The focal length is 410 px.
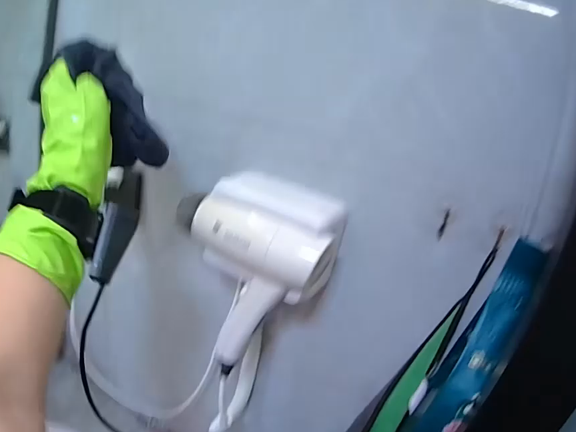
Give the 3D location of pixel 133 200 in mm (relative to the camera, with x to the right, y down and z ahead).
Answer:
(-235, -22, 596)

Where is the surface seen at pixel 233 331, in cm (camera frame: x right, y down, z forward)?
(-6.0, 13.4, 46.0)

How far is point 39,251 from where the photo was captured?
25.6 centimetres

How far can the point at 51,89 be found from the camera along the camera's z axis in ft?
1.051

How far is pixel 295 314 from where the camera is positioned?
515 millimetres

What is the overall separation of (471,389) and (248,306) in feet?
0.839

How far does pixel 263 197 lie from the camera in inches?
16.93

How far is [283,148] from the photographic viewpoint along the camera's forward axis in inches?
18.34

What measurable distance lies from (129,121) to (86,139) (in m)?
0.048

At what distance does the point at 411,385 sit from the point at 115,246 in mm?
344

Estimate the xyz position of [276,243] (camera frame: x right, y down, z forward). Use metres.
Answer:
(-0.011, 0.027, 0.405)

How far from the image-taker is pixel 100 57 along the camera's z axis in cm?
36.7

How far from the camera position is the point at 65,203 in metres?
0.289

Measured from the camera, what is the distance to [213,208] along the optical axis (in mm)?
434

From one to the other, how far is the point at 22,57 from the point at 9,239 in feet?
2.114

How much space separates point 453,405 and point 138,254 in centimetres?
49.1

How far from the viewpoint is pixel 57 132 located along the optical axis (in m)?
0.308

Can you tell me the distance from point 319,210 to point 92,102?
24.2 cm
